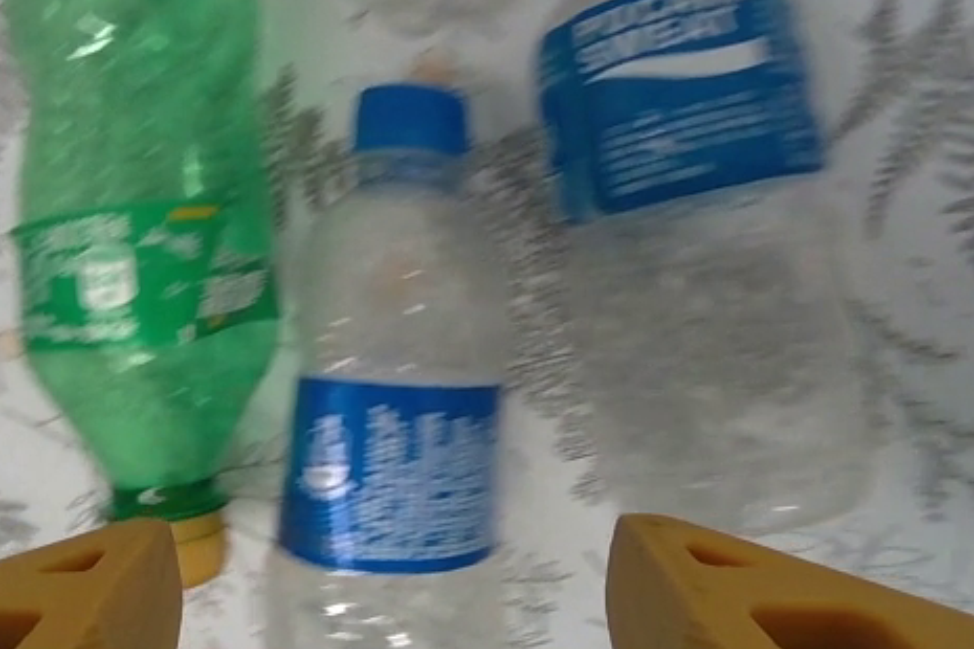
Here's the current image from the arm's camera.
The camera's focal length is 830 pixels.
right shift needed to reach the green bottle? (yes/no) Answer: No
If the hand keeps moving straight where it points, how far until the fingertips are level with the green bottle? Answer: Around 10.3 centimeters
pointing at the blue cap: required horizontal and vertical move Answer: Right: 0.5 centimeters / up: 1.3 centimeters
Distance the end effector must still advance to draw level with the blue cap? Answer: Around 12.9 centimeters
